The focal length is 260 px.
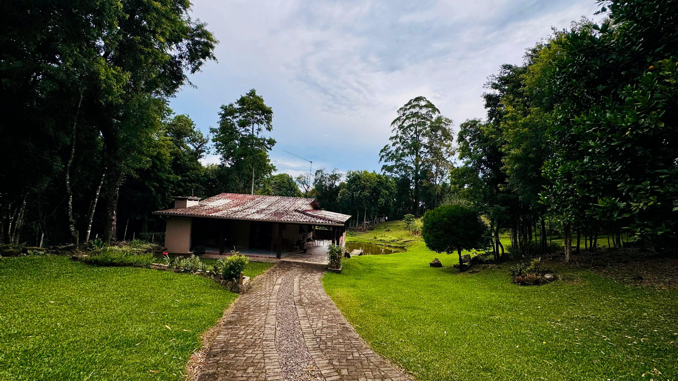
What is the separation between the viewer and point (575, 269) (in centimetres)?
1009

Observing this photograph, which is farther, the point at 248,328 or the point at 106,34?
the point at 106,34

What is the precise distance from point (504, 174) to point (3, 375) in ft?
56.0

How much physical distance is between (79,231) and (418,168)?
3709 centimetres

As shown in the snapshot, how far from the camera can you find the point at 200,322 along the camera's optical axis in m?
5.47

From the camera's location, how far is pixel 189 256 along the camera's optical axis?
539 inches

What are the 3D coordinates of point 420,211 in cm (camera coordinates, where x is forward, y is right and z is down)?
(4662, 1467, 377)

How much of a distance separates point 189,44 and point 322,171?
31384mm

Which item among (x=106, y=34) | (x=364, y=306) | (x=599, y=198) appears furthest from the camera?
(x=106, y=34)

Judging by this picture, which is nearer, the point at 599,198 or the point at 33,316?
the point at 599,198

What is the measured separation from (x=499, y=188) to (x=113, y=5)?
57.8ft

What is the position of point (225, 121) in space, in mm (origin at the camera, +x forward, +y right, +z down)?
(26531, -11583, -7122)

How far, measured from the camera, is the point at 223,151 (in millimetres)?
26938

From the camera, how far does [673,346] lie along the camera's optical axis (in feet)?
14.6

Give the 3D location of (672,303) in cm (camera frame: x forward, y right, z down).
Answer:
(629, 810, 276)

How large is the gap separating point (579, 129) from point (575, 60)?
62.5 inches

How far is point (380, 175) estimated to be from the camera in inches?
1623

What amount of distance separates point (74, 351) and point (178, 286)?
3987 mm

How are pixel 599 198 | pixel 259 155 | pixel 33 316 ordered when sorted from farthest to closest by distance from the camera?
pixel 259 155 > pixel 33 316 > pixel 599 198

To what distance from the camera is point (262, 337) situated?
199 inches

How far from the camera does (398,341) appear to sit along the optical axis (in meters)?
5.03

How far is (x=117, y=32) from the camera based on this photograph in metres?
11.0
